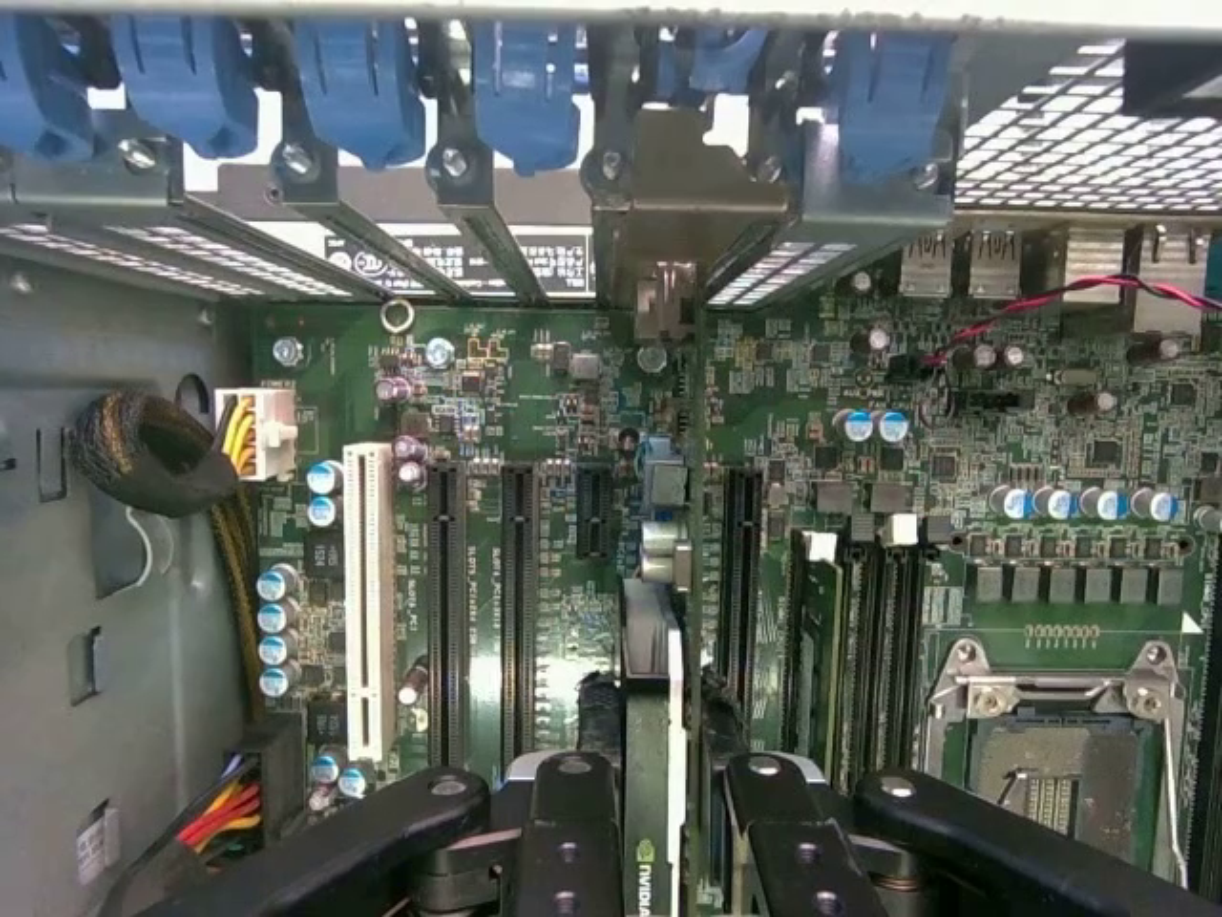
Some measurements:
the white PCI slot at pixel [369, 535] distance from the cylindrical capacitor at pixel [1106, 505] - 202 millimeters
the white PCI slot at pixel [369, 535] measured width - 12 millimeters
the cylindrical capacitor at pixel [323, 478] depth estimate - 202 millimeters
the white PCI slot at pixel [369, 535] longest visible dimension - 85 millimeters
